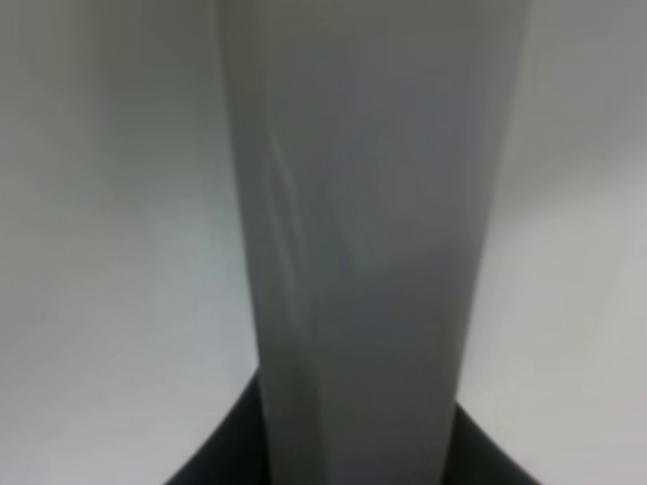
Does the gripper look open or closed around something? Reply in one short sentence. It's hard to be sure, but the dark tips at the bottom are apart, with a grey object appearing between them.
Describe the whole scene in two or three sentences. A large, blurry grey object fills the middle of the view from top to bottom, against a plain pale grey background. Dark pointed shapes, probably the gripper's fingers, show on either side of it at the bottom edge. The picture is dim and out of focus, so it isn't clear what the object is.
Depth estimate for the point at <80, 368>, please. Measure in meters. Around 0.17 meters
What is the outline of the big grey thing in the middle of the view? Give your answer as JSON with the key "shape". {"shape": "tapered, wide at the top and narrower toward the bottom"}
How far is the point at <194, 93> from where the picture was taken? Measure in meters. Around 0.13 meters
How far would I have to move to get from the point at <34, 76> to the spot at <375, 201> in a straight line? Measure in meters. Around 0.08 meters
